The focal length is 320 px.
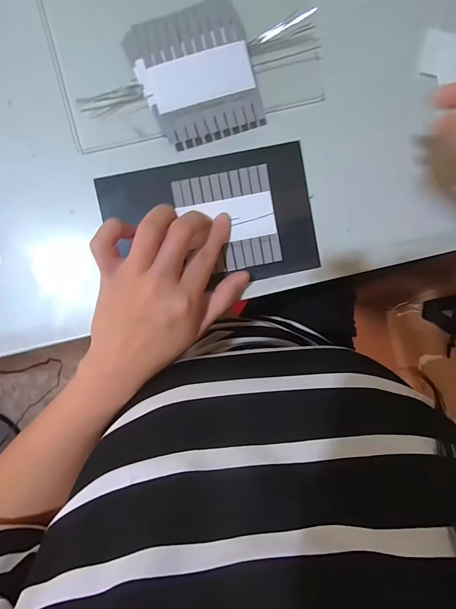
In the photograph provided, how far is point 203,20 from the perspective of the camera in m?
0.243

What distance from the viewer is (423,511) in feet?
0.544

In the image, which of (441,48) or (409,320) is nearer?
(441,48)

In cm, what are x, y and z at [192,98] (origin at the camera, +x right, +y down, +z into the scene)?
(-2.8, -16.1, 24.7)

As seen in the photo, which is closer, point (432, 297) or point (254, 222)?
point (254, 222)

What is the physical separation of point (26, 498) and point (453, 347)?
0.632m

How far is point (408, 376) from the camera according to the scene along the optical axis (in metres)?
0.554

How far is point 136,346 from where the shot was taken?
227 mm

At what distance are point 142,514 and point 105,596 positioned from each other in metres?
0.036

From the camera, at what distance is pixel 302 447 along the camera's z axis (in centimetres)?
19.5

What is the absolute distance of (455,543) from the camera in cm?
15.3

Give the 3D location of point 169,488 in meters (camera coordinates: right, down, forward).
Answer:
(-0.034, 0.107, 0.179)

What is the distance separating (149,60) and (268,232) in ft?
0.522

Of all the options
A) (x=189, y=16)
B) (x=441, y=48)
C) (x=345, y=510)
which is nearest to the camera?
(x=345, y=510)

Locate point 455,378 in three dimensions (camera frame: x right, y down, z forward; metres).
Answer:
(0.379, 0.123, 0.545)

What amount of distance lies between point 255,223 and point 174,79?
0.126 m

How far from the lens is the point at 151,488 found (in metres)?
0.181

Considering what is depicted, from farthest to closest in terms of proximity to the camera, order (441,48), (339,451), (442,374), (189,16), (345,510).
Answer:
(442,374), (441,48), (189,16), (339,451), (345,510)

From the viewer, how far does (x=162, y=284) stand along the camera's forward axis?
0.215 meters

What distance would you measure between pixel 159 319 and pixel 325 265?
0.153m

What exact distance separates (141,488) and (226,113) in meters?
0.272

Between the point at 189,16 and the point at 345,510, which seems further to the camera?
the point at 189,16

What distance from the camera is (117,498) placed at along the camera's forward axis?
0.596 ft
